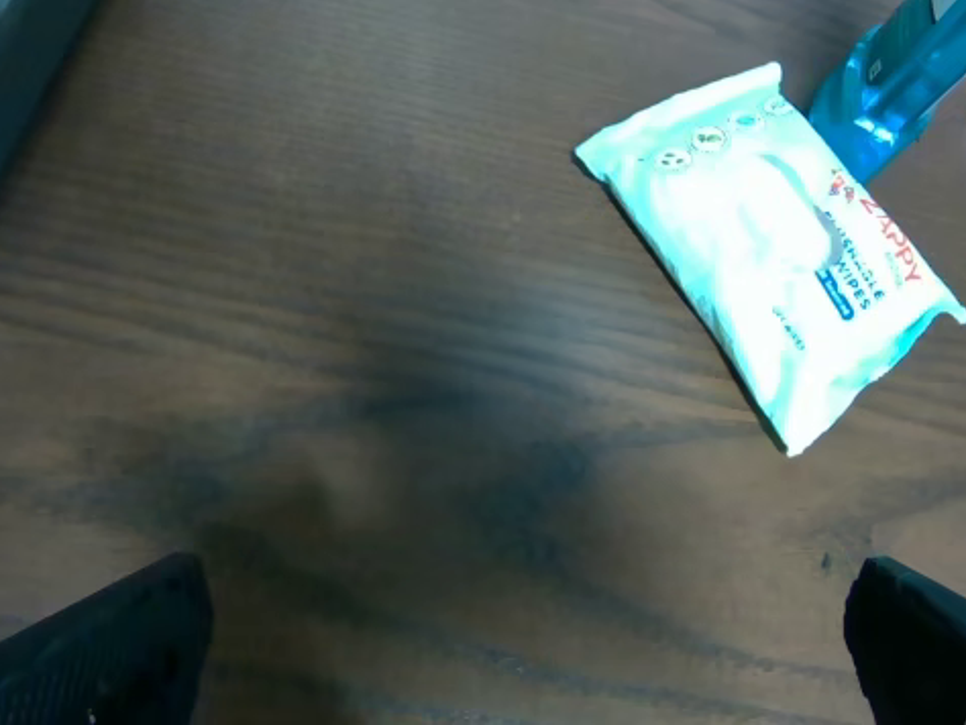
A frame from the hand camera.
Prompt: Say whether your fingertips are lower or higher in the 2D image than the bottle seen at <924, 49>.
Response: In the 2D image, the fingertips appear lower than the bottle seen at <924, 49>.

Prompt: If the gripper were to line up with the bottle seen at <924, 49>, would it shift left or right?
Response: I'd say right.

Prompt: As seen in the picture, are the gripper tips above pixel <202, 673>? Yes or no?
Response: Yes.

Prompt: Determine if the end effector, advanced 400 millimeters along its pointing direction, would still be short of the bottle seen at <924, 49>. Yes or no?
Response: no

